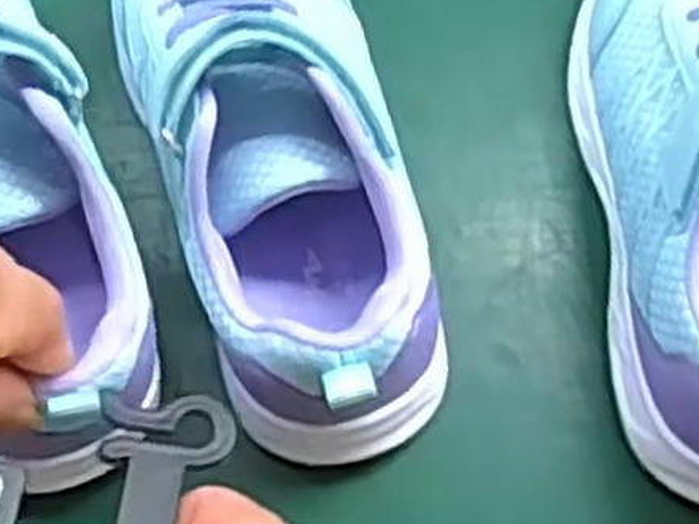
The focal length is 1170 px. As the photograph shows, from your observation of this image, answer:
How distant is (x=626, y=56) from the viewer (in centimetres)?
38.5

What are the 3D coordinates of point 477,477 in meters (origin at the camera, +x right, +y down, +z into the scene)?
(0.039, 0.067, 0.376)

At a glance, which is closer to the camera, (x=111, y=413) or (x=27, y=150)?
(x=111, y=413)

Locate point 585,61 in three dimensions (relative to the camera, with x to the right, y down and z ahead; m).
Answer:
(0.082, -0.070, 0.408)

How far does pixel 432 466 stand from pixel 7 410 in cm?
14.2

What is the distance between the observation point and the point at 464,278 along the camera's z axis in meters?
0.397

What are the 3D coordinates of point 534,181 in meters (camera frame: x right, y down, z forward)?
(0.064, -0.028, 0.410)

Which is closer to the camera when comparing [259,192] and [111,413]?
[111,413]

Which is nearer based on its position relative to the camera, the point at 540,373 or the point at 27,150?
the point at 27,150

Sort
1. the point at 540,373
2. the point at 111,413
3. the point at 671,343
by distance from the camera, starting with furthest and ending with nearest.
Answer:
the point at 540,373
the point at 671,343
the point at 111,413

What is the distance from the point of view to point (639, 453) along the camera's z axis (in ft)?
1.222

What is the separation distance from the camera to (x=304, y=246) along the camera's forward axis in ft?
1.237

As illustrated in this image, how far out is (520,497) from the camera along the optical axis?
37.4 cm

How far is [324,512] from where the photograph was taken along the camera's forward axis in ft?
1.205

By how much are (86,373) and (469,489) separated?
133mm

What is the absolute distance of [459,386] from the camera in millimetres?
383

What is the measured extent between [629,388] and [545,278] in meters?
0.047

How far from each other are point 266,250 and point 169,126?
2.38 inches

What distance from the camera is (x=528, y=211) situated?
405 millimetres

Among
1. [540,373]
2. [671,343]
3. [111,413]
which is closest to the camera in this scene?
[111,413]

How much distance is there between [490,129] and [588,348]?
3.38 inches

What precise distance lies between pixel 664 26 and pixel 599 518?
15.6cm

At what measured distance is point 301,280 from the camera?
0.376 m
